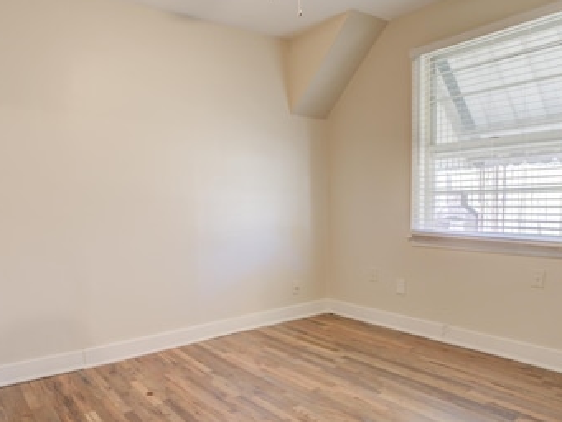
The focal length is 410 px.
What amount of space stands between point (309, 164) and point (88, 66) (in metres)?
2.23

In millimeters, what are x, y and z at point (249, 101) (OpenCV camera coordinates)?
(-321, -966, 3782)

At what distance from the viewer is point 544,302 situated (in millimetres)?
3045

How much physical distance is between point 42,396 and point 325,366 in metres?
1.84

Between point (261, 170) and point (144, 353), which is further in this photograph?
point (261, 170)

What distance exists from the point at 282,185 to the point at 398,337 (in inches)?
65.5

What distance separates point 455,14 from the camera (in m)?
3.46

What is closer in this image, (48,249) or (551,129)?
(48,249)

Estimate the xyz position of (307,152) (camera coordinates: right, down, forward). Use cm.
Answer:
(21, -56, 424)

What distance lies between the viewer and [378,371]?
2.83m

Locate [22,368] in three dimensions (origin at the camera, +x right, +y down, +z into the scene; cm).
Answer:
(-170, 103, 241)

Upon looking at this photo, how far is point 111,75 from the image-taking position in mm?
2895

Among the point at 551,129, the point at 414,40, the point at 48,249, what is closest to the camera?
the point at 48,249

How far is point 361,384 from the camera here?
8.58 feet

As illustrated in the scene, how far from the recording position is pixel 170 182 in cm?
321

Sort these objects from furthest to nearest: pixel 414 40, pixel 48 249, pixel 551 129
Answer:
pixel 414 40
pixel 551 129
pixel 48 249

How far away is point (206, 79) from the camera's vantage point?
3.46m

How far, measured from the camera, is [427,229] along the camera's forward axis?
364 cm

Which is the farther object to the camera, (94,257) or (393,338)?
(393,338)

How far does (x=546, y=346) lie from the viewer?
302 cm

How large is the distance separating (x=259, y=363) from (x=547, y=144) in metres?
2.38

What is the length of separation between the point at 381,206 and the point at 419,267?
627 mm

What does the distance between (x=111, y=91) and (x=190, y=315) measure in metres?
1.84
